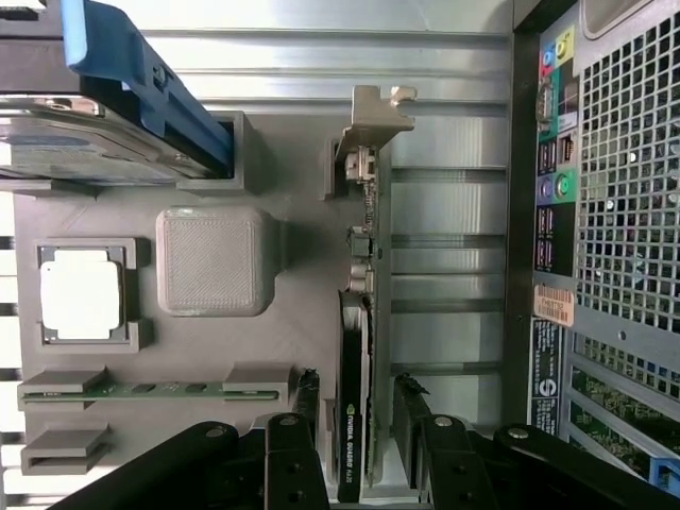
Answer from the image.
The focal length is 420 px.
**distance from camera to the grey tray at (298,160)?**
approx. 24.3 cm

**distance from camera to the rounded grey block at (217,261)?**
approx. 10.6 cm

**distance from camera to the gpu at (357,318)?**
approx. 17.6 cm

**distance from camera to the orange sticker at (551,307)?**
approx. 22.1 cm

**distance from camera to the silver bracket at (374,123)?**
approx. 12.6 cm

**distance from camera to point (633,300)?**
approx. 16.3 cm

